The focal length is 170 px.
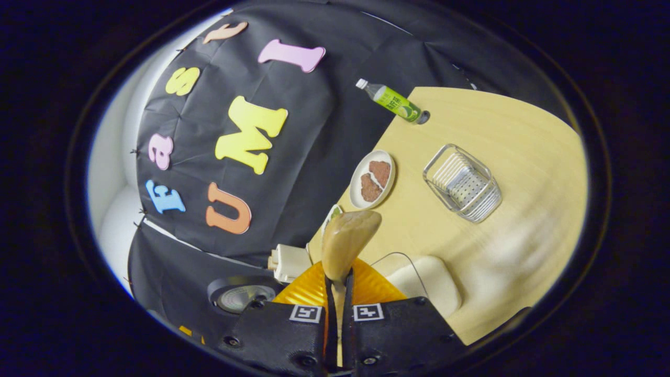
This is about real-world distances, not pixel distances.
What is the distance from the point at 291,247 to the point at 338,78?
2.902 feet

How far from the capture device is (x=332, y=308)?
0.070m

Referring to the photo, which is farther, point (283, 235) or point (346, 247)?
point (283, 235)

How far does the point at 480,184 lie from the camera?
0.197m

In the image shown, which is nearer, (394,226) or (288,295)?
(288,295)

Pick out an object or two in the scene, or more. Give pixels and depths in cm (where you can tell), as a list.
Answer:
- rice cooker (434, 281)
- table (523, 230)
- wooden spoon (349, 238): 9.1 cm

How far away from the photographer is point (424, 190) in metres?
0.334

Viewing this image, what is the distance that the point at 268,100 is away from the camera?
0.575 metres

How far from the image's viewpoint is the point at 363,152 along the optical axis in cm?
73.4

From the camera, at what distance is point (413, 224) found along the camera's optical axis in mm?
330

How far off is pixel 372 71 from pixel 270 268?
3.502 feet

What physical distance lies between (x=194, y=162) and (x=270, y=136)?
480 mm

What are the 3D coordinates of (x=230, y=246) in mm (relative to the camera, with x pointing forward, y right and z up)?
(846, -664, -386)

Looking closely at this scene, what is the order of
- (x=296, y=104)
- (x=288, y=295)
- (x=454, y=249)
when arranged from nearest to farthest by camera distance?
1. (x=288, y=295)
2. (x=454, y=249)
3. (x=296, y=104)

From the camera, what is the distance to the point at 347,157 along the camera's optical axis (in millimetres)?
742

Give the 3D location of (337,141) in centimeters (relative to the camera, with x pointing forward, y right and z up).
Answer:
(69.9, 0.7, 25.0)

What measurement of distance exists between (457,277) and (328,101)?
752 millimetres

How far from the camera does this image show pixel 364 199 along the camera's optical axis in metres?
0.519
